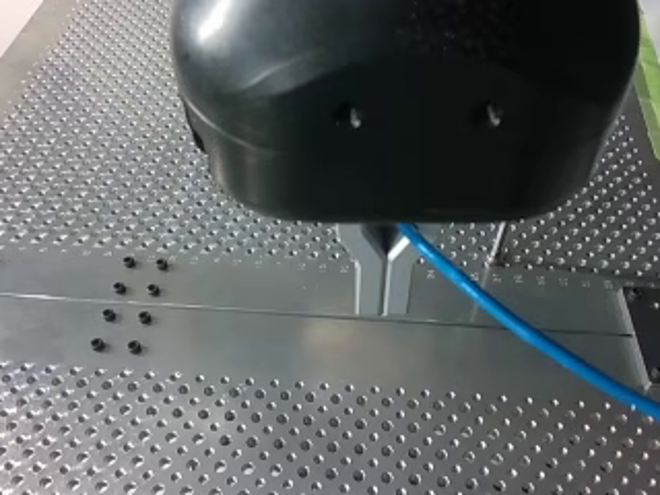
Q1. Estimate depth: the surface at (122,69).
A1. 79.1 centimetres

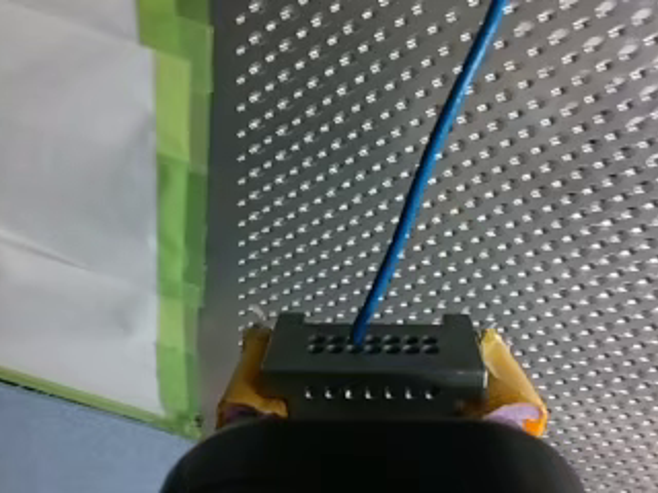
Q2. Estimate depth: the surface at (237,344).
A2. 59.2 centimetres

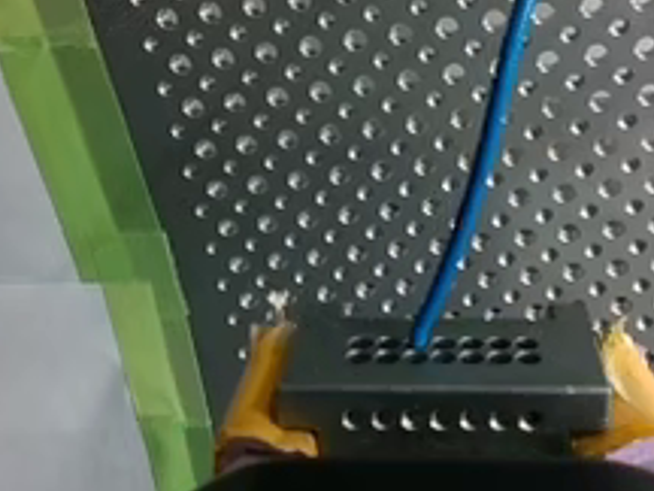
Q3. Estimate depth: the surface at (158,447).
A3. 51.7 centimetres

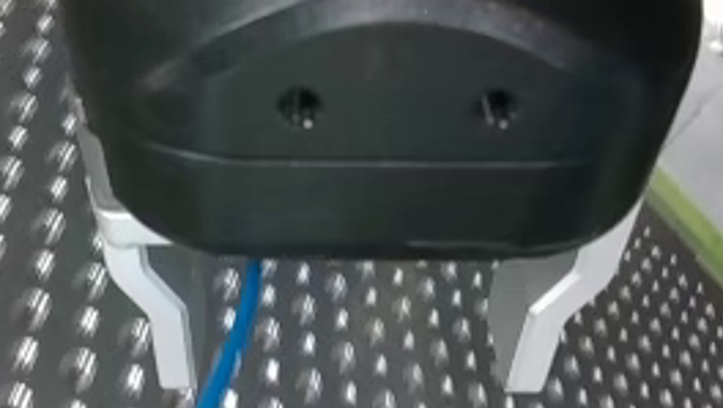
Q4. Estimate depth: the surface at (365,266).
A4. 28.2 centimetres

